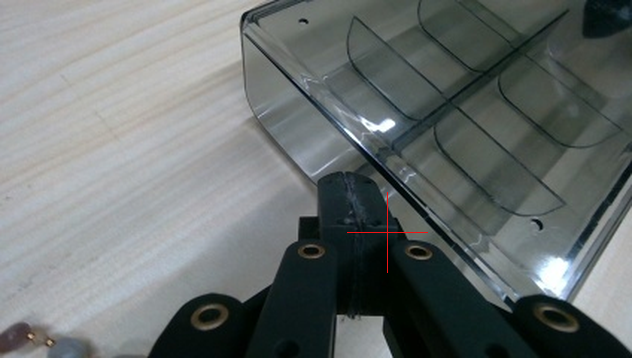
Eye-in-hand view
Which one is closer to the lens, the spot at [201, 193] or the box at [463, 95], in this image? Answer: That would be the spot at [201, 193].
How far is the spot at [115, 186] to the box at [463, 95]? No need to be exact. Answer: About 173 millimetres, straight-line.
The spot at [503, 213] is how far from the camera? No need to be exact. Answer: Maybe 144 millimetres.
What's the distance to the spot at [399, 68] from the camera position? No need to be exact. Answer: About 179 millimetres from the camera.
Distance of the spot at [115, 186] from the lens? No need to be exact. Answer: Maybe 125 millimetres.
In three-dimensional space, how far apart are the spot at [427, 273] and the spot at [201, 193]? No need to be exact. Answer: roughly 95 millimetres
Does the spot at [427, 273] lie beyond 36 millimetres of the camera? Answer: Yes
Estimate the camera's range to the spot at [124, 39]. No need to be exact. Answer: The spot at [124, 39] sits about 158 millimetres away.
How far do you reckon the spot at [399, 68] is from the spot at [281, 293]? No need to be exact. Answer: Around 155 millimetres.
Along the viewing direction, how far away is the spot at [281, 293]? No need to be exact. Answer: It's 59 millimetres away.
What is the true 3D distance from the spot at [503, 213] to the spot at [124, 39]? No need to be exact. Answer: Somewhere around 198 millimetres.
